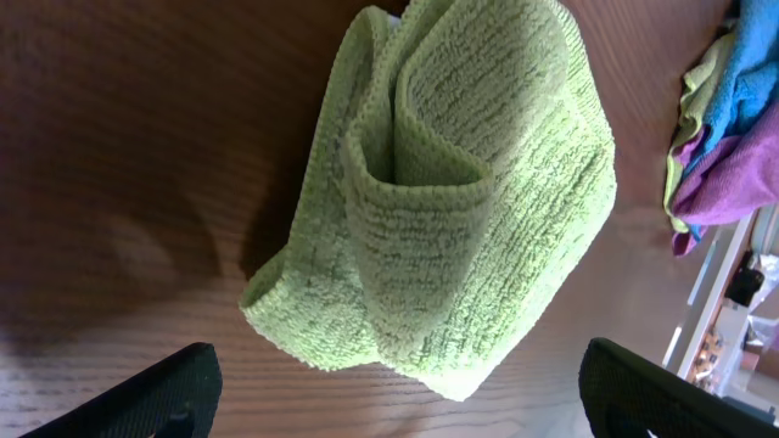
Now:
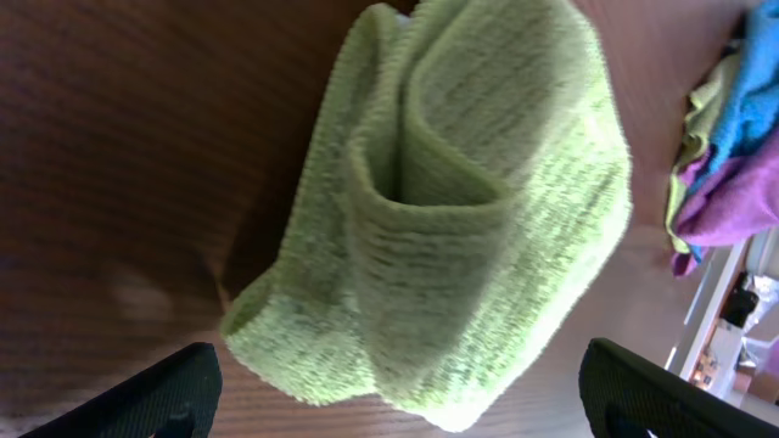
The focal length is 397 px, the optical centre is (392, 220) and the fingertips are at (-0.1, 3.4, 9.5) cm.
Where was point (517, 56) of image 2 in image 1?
[499, 49]
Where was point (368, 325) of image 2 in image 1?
[368, 294]
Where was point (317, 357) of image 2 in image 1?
[325, 326]
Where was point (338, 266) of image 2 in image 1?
[342, 245]
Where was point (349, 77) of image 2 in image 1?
[347, 74]
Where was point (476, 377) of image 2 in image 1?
[472, 346]
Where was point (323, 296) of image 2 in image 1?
[328, 271]
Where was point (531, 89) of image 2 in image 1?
[513, 79]
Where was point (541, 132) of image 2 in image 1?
[523, 118]
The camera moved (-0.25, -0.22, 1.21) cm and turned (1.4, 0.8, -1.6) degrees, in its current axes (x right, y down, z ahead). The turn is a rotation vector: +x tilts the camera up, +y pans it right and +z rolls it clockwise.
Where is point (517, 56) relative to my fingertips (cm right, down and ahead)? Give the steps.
Match in image 1: (499, 49)
Lens distortion: small
With the camera's turn undone = (499, 49) rotated by (-1.4, -0.8, 1.6) degrees = (497, 64)
Parallax in x = 497 - 517 = -20 px
Pixels from centre = 497 - 392 = 105 px
Depth = (focal length * move right - pixels from centre * move ahead) / parallax = (397 * (-0.25) - 105 * 1.21) / (-20) = (-99.25 - 127.05) / (-20) = -226.3 / (-20) = 11.3 cm
Right of the camera = (x - centre x) * depth / focal length = (517 - 392) * 11.3 / 397 = 3.6 cm
Down from the camera = (y - centre y) * depth / focal length = (56 - 220) * 11.3 / 397 = -4.7 cm
From the fingertips = (right, down, depth) - fingertips = (3.6, -4.7, 11.3) - (-0.1, 3.4, 9.5) = (3.7, -8.1, 1.8) cm
Is that point where the fingertips would close? no
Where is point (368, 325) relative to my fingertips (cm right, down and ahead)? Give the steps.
Match in image 1: (368, 294)
Lens distortion: small
With the camera's turn undone = (368, 294) rotated by (-1.4, -0.8, 1.6) degrees = (360, 303)
Parallax in y = 303 - 325 = -22 px
Pixels from centre = 303 - 220 = 83 px
Depth = (focal length * move down - pixels from centre * move ahead) / parallax = (397 * (-0.22) - 83 * 1.21) / (-22) = (-87.34 - 100.43) / (-22) = -187.77 / (-22) = 8.5 cm
Right of the camera = (x - centre x) * depth / focal length = (368 - 392) * 8.5 / 397 = -0.5 cm
Down from the camera = (y - centre y) * depth / focal length = (325 - 220) * 8.5 / 397 = 2.2 cm
From the fingertips = (right, down, depth) - fingertips = (-0.5, 2.2, 8.5) - (-0.1, 3.4, 9.5) = (-0.4, -1.2, -1.0) cm
Is that point where the fingertips would close? maybe
